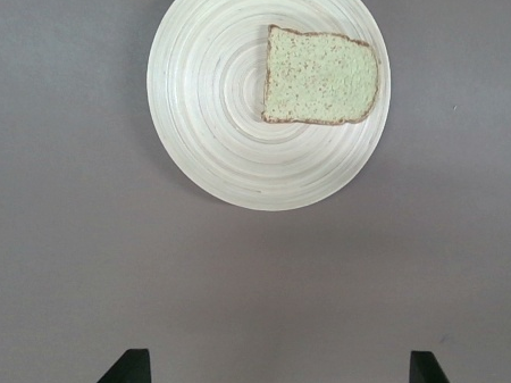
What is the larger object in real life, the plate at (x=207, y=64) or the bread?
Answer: the plate
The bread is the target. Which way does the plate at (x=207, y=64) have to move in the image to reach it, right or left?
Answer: right
